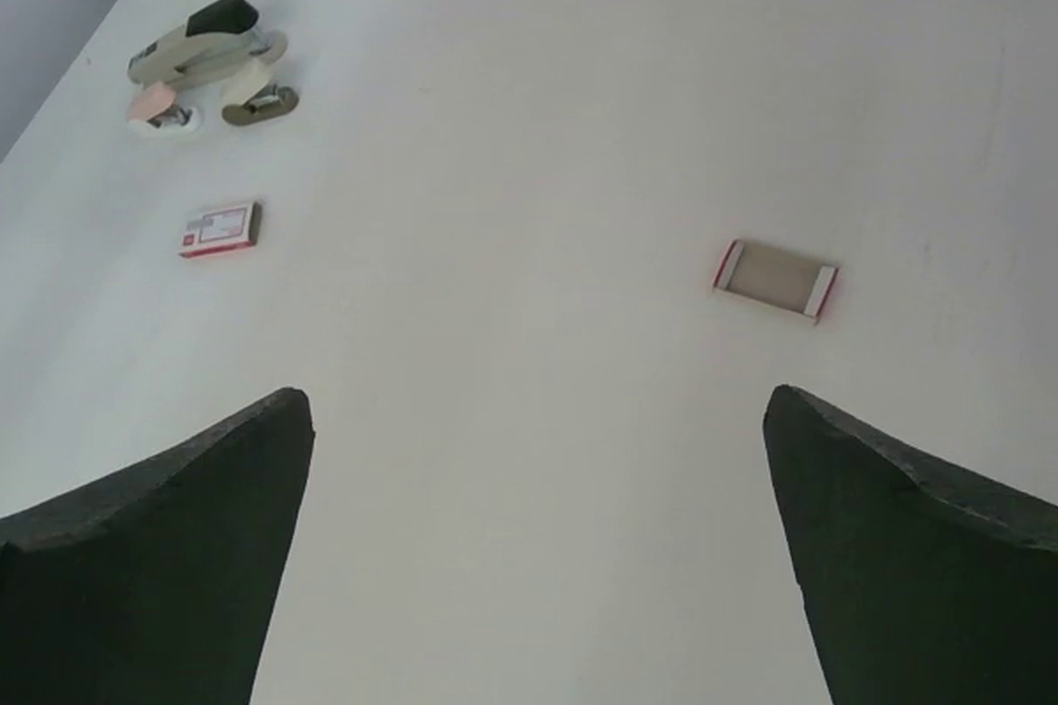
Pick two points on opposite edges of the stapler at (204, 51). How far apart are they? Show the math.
Physical span ≈ 6.1 cm
Edges: (193, 14), (214, 80)
Span in pixels = sqrt((214 - 193)^2 + (80 - 14)^2) = 69 px
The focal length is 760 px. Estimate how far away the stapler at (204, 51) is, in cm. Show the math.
Depth = focal length * physical span / span in pixels = 760 * 6.1 / 69 = 67.2 cm
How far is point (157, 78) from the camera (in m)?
0.722
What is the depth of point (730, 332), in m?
0.473
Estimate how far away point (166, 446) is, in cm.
55.1
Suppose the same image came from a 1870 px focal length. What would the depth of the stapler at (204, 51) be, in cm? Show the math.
Depth = focal length * physical span / span in pixels = 1870 * 6.1 / 69 = 165.3 cm
